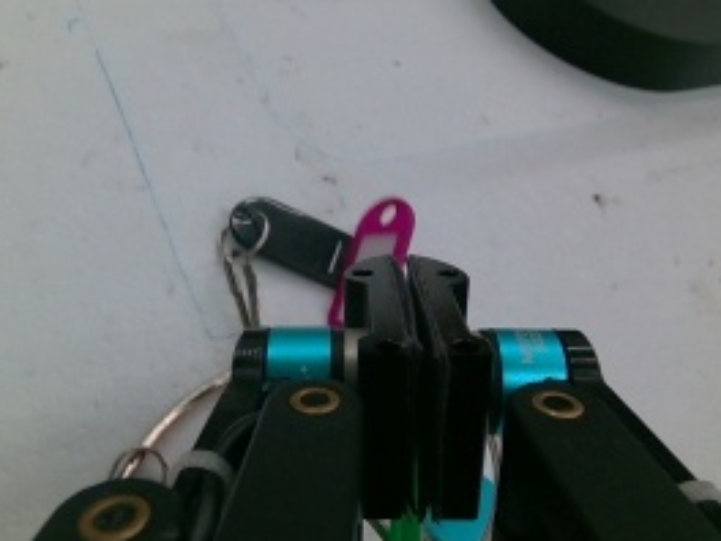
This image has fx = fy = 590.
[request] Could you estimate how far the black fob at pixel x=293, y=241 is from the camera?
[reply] Measured from the camera, the black fob at pixel x=293, y=241 is 18.8 cm away.
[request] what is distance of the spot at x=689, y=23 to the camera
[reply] In this image, the depth of the spot at x=689, y=23 is roughly 36.5 cm.
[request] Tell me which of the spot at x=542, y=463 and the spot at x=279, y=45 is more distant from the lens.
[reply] For the spot at x=542, y=463 versus the spot at x=279, y=45, the deeper object is the spot at x=279, y=45.
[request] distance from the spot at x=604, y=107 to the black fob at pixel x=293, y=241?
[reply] The actual distance between the spot at x=604, y=107 and the black fob at pixel x=293, y=241 is close to 18.4 cm.
